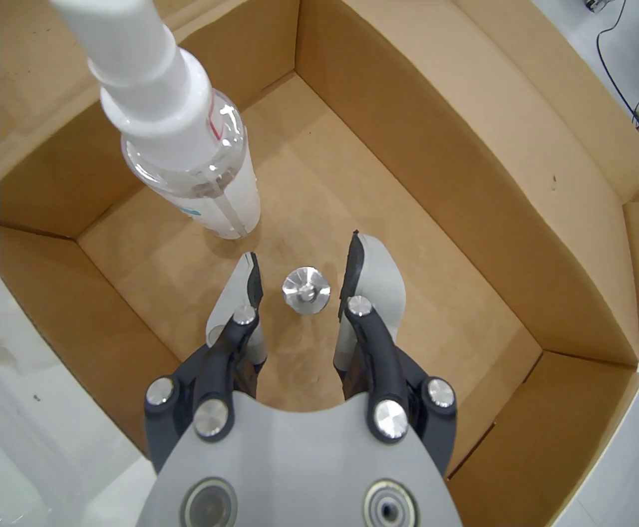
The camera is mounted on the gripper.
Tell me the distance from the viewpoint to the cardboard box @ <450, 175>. Looks like 149mm.
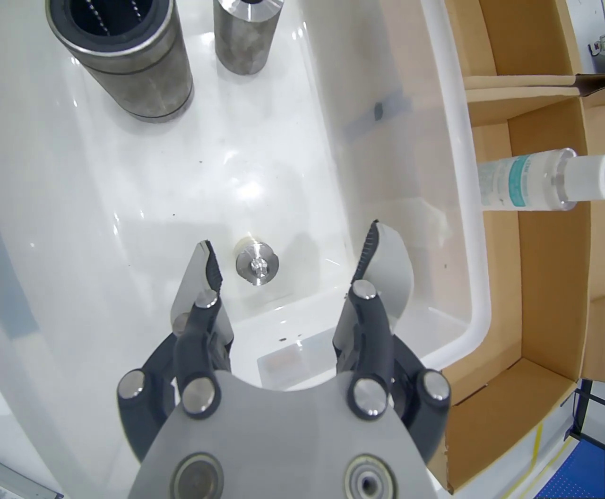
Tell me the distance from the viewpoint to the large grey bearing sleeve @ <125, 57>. Looks like 87mm.
